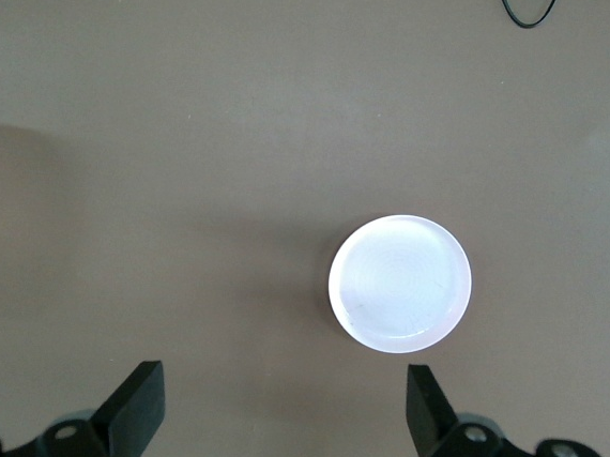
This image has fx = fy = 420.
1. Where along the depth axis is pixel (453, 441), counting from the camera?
103 millimetres.
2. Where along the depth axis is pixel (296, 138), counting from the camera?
530 millimetres.
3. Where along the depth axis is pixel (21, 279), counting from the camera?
570 millimetres.
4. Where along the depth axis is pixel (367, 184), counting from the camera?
535 millimetres.
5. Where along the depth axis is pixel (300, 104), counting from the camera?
523 millimetres.
